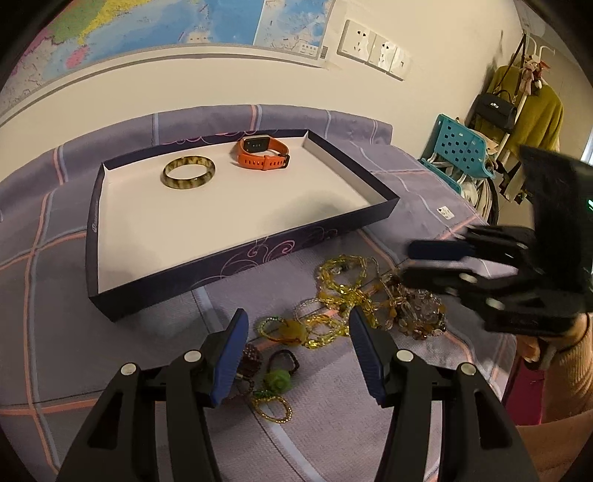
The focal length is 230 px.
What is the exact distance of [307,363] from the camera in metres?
0.13

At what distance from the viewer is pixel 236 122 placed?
319 mm

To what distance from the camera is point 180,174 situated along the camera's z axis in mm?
222

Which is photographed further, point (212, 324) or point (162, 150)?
point (162, 150)

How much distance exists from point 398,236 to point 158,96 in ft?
1.28

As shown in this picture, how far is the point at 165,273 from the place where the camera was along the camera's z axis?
11.6 centimetres

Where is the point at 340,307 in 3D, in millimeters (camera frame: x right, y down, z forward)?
(32, 38, 164)

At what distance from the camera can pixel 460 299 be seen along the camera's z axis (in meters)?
0.11

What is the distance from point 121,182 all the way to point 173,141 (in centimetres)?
12.6

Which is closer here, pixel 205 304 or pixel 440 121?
pixel 205 304

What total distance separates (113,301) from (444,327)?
244mm

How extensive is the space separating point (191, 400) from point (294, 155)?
0.32m

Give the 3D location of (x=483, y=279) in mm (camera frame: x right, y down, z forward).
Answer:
(117, 15, 106)

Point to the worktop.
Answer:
[45,282]

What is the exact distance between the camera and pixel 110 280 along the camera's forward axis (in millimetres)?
128

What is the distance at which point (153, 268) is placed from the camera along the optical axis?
14.5 centimetres

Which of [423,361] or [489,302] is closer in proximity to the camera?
[423,361]

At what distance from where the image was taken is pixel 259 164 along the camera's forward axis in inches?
9.90

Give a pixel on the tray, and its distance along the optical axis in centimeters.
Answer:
(237, 260), 14.9 centimeters

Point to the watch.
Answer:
[262, 153]
